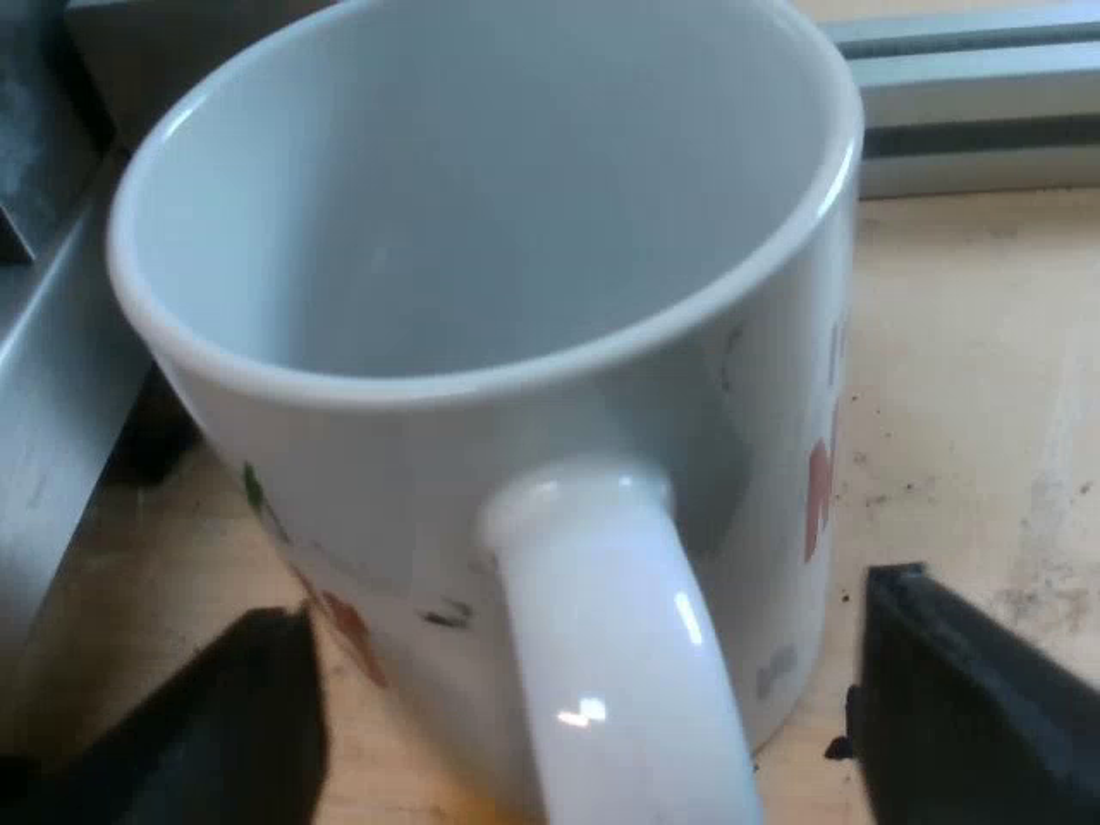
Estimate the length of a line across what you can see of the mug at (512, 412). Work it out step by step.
Physical size ≈ 7.3 cm
Opposite edges: (189, 412), (834, 412)
Size in pixels = 834 - 189 = 645 px
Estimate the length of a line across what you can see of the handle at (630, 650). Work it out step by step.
Physical size ≈ 1.7 cm
Opposite edges: (522, 676), (714, 631)
Size in pixels = sqrt((714 - 522)^2 + (676 - 631)^2) = 197 px
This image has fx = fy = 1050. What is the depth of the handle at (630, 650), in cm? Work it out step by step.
Depth = focal length * physical size / size in pixels = 1050 * 1.7 / 197 = 9.1 cm
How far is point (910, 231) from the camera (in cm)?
24.1
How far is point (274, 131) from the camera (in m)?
0.14
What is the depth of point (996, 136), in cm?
23.9
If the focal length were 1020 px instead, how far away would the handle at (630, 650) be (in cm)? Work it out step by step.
Depth = focal length * physical size / size in pixels = 1020 * 1.7 / 197 = 8.8 cm
